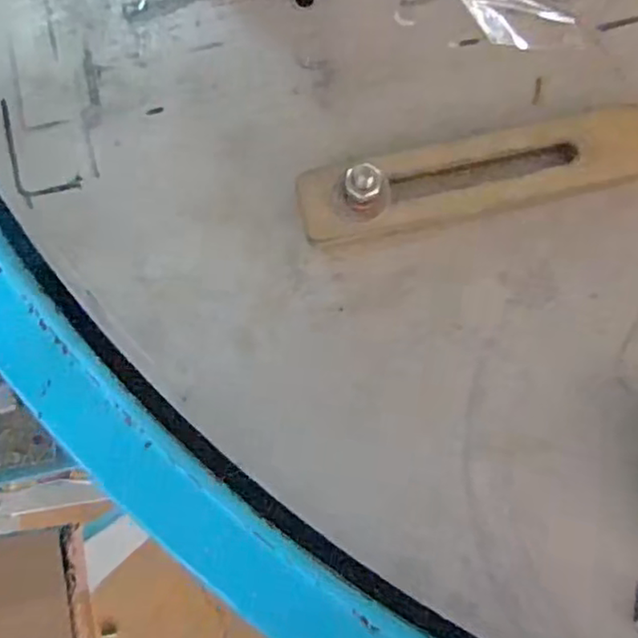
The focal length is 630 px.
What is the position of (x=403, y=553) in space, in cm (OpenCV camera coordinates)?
(3.2, 9.5, 25.6)

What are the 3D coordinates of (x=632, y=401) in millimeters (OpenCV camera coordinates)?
(125, 35, 270)

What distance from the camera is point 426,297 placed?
0.263m

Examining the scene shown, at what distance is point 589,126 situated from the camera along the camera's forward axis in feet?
0.901

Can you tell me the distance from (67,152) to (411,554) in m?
0.224

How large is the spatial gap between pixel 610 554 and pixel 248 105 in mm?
237

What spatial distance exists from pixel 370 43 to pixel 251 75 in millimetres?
52

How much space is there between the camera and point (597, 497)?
0.871 feet

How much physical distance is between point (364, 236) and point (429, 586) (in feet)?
0.469

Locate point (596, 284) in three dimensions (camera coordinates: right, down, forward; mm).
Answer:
(112, -13, 276)

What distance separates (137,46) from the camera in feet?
0.914

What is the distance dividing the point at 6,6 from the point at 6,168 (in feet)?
0.241

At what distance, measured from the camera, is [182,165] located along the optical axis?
0.271 metres

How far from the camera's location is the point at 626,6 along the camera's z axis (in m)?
0.290

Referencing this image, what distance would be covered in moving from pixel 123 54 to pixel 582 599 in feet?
0.977

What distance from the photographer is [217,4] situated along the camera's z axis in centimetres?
28.2

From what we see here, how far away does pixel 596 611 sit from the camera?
0.258m

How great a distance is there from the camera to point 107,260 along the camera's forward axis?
0.266 m
